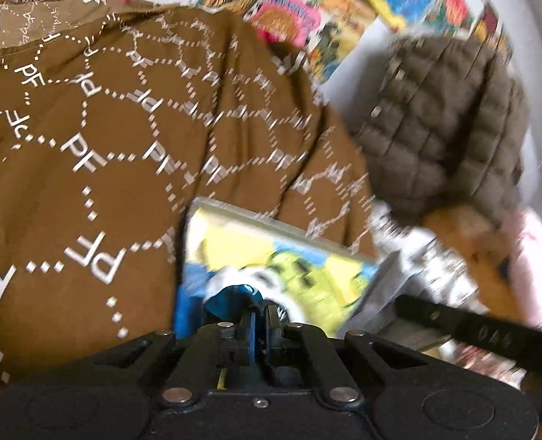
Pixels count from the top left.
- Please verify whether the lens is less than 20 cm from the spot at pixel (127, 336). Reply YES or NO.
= YES
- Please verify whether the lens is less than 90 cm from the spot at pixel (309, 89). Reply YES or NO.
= YES
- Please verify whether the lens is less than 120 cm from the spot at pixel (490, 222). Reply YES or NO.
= YES
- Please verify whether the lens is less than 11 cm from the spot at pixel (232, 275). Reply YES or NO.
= NO
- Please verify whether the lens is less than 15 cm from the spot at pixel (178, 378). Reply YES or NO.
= YES
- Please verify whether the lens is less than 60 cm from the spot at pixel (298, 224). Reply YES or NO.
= YES
